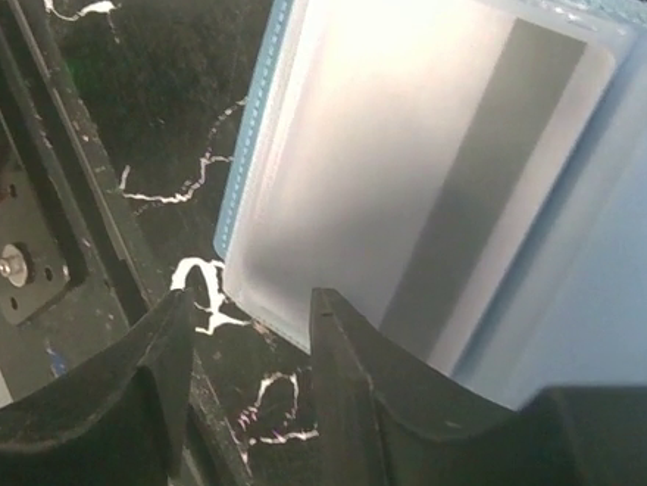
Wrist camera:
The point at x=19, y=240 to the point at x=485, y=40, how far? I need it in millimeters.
Looks like 224 mm.
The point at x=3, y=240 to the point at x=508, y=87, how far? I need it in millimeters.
Looks like 242 mm.
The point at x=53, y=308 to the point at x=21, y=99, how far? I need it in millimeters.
Looks like 93 mm.
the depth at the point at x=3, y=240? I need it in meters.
Its depth is about 0.279 m.
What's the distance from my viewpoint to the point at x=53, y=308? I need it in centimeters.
It's about 27.6 cm away.
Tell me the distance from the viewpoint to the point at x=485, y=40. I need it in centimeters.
Estimated at 12.2 cm.
